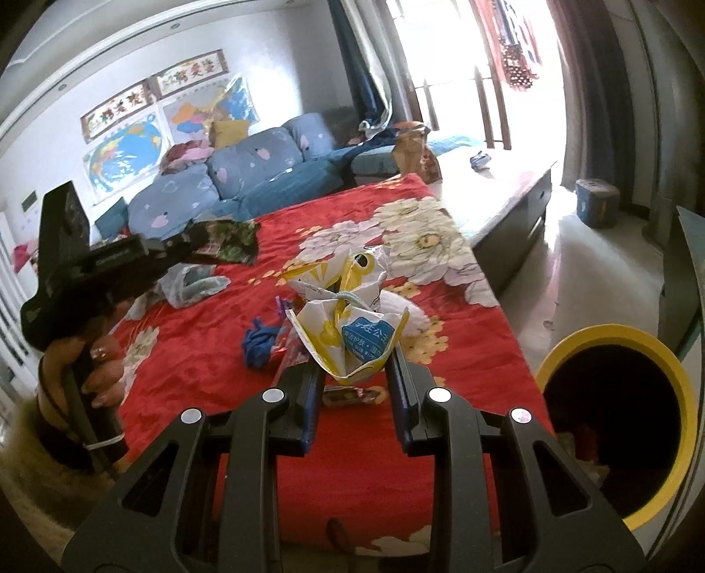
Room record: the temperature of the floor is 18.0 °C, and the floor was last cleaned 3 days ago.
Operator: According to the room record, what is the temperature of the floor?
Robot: 18.0 °C
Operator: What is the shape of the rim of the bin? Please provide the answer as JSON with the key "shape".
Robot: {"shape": "round"}
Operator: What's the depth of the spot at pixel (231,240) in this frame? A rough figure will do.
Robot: about 0.2 m
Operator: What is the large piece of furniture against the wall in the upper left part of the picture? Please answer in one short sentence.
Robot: It is a blue sofa.
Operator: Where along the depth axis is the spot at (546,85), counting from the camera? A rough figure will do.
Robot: about 1.6 m
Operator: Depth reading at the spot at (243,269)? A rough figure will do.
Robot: about 0.5 m
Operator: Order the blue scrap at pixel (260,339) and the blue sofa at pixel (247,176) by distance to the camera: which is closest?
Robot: the blue scrap
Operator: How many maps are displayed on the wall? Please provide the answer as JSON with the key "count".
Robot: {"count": 2}
